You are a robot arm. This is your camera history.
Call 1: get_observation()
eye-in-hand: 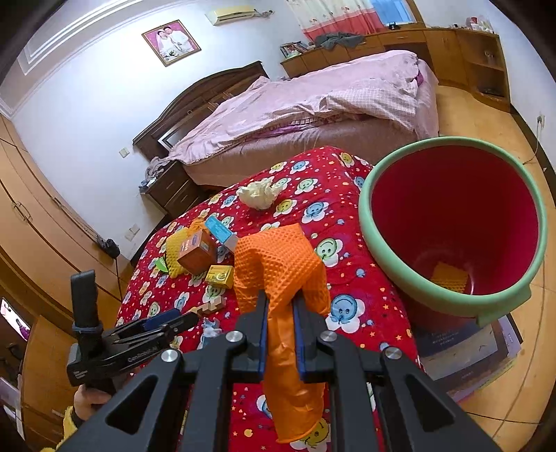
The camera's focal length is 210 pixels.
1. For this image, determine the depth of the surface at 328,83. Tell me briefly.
The surface at 328,83 is at a depth of 102.8 cm.
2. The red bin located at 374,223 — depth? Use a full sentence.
In this image, the depth of the red bin located at 374,223 is roughly 19.7 cm.
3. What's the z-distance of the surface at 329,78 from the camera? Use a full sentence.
From the lens, the surface at 329,78 is about 115.3 cm away.
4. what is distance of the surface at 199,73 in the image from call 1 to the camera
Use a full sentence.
The surface at 199,73 in the image from call 1 lies at roughly 185.3 cm from the camera.
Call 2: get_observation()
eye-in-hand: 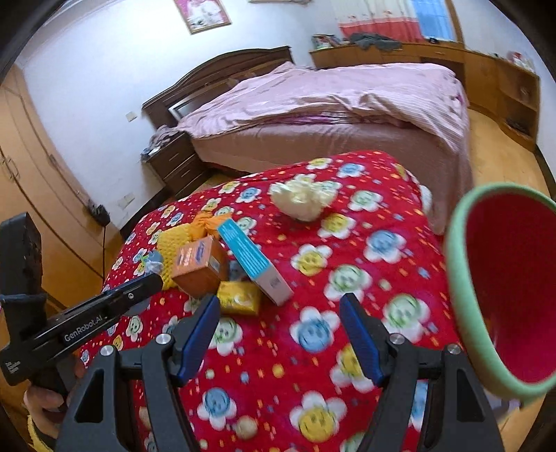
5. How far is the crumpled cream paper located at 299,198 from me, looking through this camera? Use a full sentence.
The camera is separated from the crumpled cream paper located at 299,198 by 22.4 cm.
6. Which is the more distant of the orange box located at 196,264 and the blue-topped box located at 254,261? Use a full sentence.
Of the orange box located at 196,264 and the blue-topped box located at 254,261, the one farther from the camera is the orange box.
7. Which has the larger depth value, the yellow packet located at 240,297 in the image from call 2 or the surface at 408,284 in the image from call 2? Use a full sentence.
Between the yellow packet located at 240,297 in the image from call 2 and the surface at 408,284 in the image from call 2, the one lying at greater depth is the yellow packet located at 240,297 in the image from call 2.
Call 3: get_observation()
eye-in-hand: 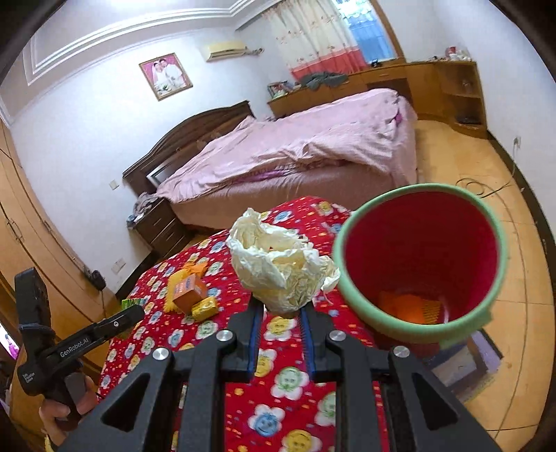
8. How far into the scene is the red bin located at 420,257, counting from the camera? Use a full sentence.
The distance between the lens and the red bin located at 420,257 is 35.5 cm.
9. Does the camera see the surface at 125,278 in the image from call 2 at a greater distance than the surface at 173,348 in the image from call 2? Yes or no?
Yes.
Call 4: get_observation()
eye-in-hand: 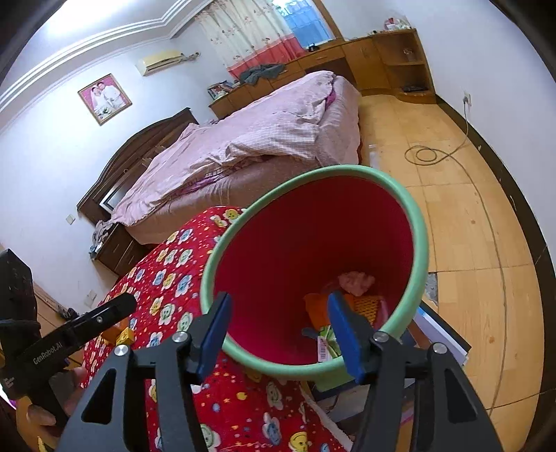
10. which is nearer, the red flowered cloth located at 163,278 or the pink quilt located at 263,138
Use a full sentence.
Looking at the red flowered cloth located at 163,278 and the pink quilt located at 263,138, the camera sits closer to the red flowered cloth.
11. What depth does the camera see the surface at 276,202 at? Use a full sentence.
In this image, the depth of the surface at 276,202 is roughly 29.8 cm.
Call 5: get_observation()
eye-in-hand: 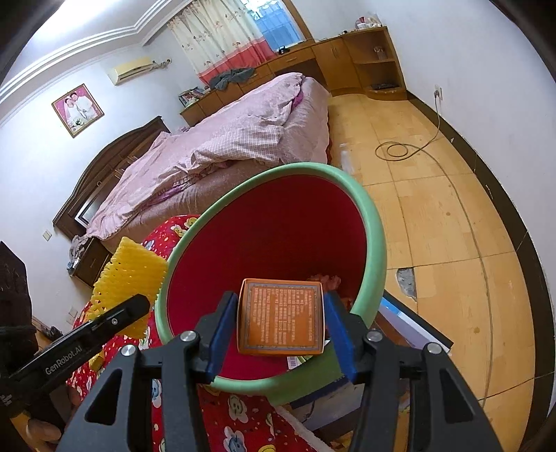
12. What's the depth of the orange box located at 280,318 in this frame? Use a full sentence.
The estimated depth of the orange box located at 280,318 from the camera is 10.9 cm.
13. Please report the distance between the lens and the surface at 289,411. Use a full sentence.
From the viewpoint of this photo, the surface at 289,411 is 28.4 cm away.
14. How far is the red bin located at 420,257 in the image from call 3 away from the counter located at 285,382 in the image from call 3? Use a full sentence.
The distance of the red bin located at 420,257 in the image from call 3 from the counter located at 285,382 in the image from call 3 is about 34.1 cm.
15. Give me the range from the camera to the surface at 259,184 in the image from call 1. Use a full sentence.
The surface at 259,184 in the image from call 1 has a depth from the camera of 32.1 cm.
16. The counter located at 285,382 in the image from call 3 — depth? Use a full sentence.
The camera is separated from the counter located at 285,382 in the image from call 3 by 19.0 cm.
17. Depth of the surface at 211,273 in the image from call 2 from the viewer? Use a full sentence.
The scene depth at the surface at 211,273 in the image from call 2 is 19.8 cm.
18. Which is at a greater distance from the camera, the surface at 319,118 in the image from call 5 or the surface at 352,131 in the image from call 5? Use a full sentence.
Given the surface at 319,118 in the image from call 5 and the surface at 352,131 in the image from call 5, the farther one from the lens is the surface at 352,131 in the image from call 5.
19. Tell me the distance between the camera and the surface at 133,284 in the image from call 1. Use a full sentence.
The surface at 133,284 in the image from call 1 has a depth from the camera of 44.4 cm.
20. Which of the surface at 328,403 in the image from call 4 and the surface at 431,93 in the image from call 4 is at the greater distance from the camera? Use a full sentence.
Between the surface at 328,403 in the image from call 4 and the surface at 431,93 in the image from call 4, the object deeper in the scene is the surface at 431,93 in the image from call 4.
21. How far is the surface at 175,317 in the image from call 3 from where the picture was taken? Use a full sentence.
As far as I can tell, the surface at 175,317 in the image from call 3 is 34.8 cm from the camera.
